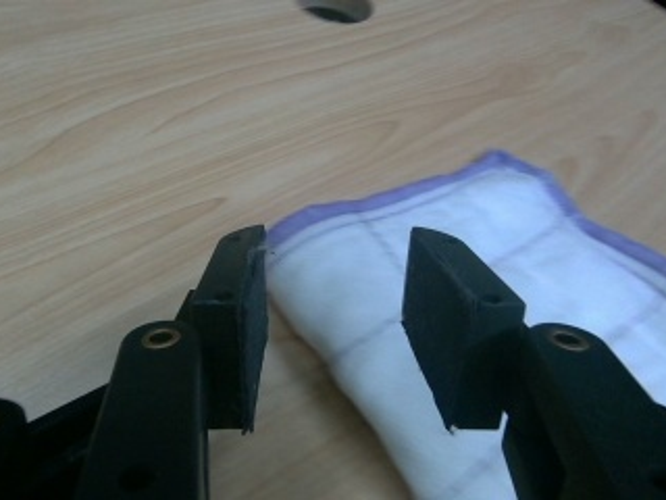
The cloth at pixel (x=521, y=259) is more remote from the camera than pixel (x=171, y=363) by 11.4 cm.
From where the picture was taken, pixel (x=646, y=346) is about 17.0 cm away.
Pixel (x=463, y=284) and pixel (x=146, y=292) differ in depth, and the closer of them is pixel (x=463, y=284).
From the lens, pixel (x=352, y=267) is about 15.1 cm away.
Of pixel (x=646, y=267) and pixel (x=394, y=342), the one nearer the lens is pixel (x=394, y=342).
